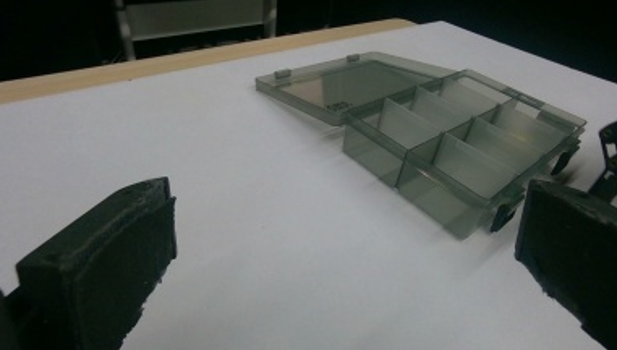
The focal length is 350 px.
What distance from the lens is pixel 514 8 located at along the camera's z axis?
2.902ft

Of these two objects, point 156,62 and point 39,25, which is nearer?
point 156,62

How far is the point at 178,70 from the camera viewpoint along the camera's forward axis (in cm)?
40.4

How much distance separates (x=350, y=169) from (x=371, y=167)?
0.018 m

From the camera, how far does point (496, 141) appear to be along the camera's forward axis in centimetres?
29.7

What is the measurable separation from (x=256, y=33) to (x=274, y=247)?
1736 millimetres

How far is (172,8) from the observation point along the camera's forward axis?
1.434 meters

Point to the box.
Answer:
[457,135]

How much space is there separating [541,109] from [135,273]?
0.394 meters

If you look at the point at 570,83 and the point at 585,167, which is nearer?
the point at 585,167

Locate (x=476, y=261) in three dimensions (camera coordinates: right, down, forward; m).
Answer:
(0.114, 0.059, 0.237)

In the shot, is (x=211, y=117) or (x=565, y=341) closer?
(x=565, y=341)

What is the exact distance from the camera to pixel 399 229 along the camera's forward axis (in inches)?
9.92

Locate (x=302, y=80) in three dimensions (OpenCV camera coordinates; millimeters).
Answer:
(-7, -110, 407)

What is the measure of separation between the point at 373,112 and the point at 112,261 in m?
0.278

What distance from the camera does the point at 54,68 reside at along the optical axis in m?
1.190

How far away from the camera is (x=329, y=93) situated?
392mm

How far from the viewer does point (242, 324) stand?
0.623 ft
